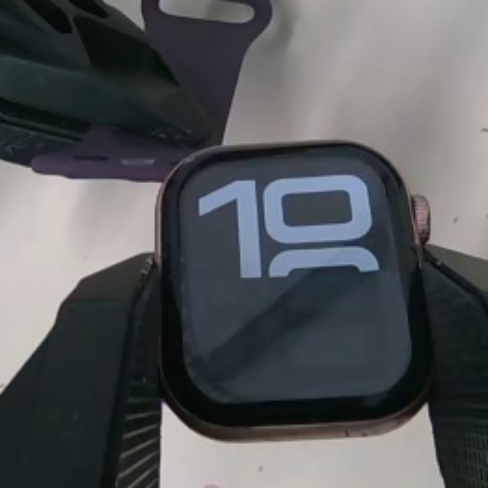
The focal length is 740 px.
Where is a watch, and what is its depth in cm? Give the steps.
Pixel: (295, 293)
Opposite edges: (287, 145), (299, 437)
Apparent span = sqrt((299 - 287)^2 + (437 - 145)^2) = 292 px
True span: about 3.8 cm
Depth = focal length * true span / apparent span = 740 * 3.8 / 292 = 9.6 cm
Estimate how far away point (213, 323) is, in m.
0.089
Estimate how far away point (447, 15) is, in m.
0.146
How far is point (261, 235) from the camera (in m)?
0.094
